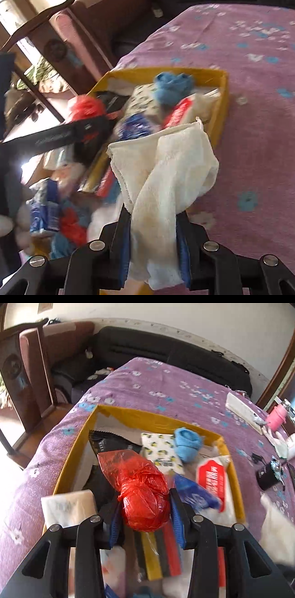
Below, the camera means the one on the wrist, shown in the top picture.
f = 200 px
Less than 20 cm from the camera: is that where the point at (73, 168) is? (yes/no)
No

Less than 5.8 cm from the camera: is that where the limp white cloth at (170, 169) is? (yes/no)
No

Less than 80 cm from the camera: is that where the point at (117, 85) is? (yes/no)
Yes

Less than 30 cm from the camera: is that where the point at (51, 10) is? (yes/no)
No

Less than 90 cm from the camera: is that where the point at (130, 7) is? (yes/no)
No

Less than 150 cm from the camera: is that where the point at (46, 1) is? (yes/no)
No

